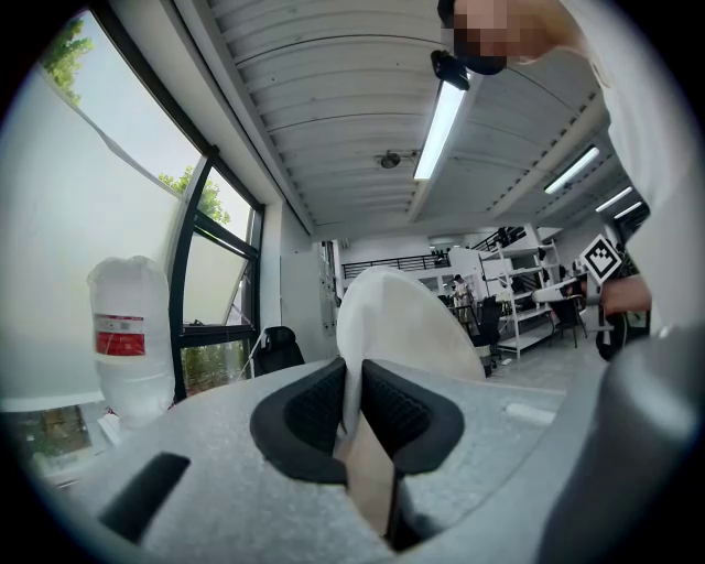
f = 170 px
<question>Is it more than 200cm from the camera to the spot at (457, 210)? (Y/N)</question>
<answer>Y</answer>
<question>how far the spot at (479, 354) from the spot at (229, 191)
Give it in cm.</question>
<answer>Approximately 369.3cm</answer>
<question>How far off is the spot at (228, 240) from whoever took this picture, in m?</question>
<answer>Approximately 1.269m</answer>
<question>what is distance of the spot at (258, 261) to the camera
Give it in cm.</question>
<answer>Approximately 173.2cm</answer>
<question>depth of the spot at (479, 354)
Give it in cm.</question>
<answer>Approximately 192.5cm</answer>
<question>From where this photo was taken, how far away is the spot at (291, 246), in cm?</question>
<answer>Approximately 212.3cm</answer>
